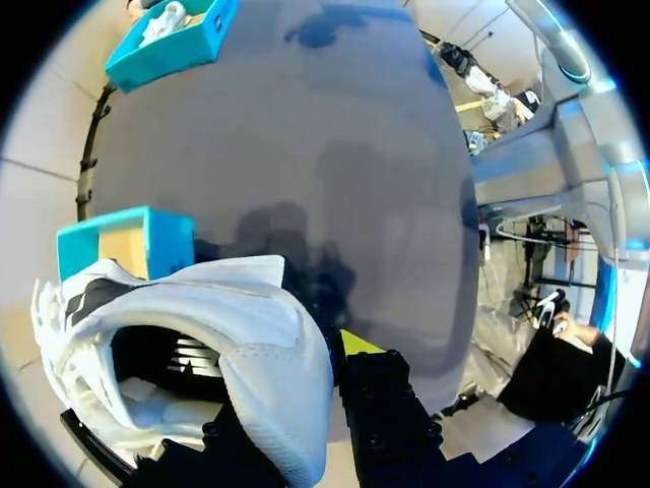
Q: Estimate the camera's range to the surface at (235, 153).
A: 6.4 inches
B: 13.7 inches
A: B: 13.7 inches
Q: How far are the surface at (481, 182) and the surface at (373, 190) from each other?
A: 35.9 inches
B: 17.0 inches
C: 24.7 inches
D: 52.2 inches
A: C: 24.7 inches
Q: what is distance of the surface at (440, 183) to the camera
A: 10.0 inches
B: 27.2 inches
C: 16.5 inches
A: C: 16.5 inches
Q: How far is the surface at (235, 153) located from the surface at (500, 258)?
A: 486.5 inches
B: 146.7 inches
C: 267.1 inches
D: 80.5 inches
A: D: 80.5 inches
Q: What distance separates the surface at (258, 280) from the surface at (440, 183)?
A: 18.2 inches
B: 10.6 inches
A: A: 18.2 inches
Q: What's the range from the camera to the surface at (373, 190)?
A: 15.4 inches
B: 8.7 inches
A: A: 15.4 inches
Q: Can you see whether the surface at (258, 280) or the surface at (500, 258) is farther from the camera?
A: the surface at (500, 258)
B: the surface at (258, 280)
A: A: the surface at (500, 258)
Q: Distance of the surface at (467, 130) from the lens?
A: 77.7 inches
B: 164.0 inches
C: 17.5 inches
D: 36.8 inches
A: D: 36.8 inches
